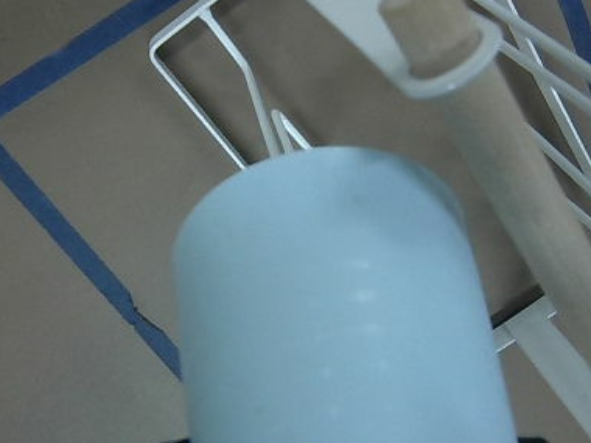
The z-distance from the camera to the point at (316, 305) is 132 millimetres.
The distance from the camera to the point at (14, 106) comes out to 286 millimetres.
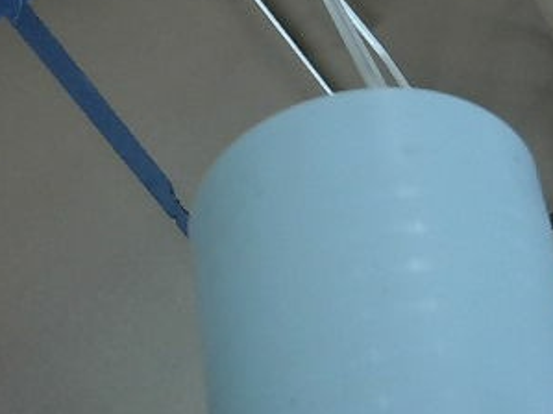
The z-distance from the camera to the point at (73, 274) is 392 millimetres.
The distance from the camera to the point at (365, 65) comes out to 353 millimetres.
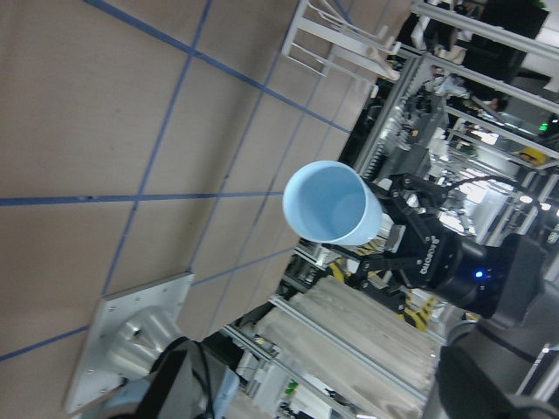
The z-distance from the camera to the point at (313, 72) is 944 millimetres.
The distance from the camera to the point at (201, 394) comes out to 688 millimetres.
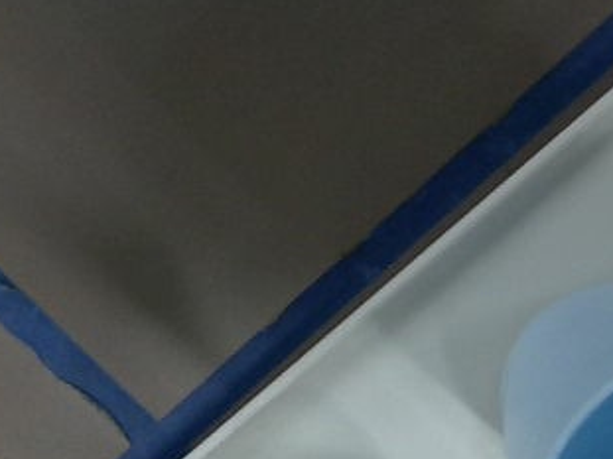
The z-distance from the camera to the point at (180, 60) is 227 millimetres.
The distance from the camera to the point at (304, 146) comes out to 229 millimetres.
